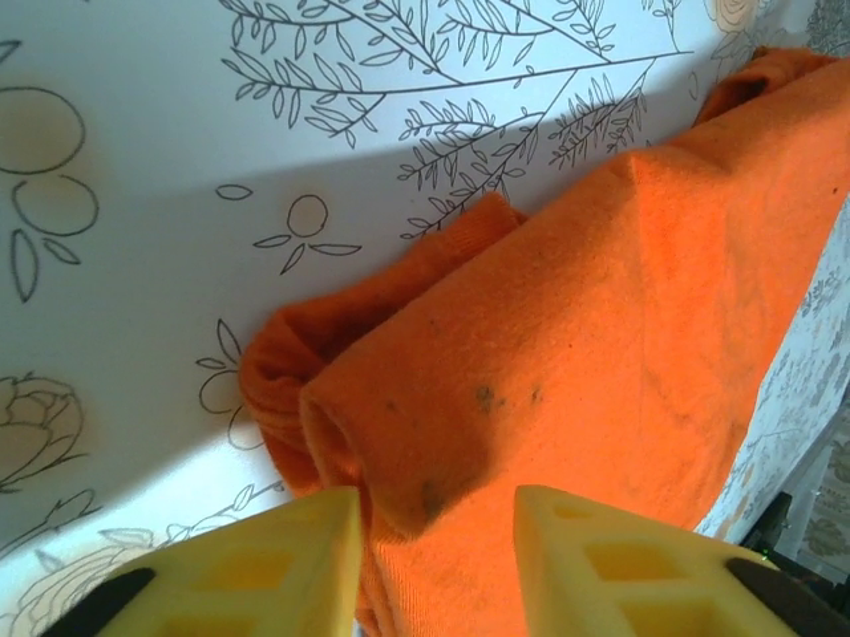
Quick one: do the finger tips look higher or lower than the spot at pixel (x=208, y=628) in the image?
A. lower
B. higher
B
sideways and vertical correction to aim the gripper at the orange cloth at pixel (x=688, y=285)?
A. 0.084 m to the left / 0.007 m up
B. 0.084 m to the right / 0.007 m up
B
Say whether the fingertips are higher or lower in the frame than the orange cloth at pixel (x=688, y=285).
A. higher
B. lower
B
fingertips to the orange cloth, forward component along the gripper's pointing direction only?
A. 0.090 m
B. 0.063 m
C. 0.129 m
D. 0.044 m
A
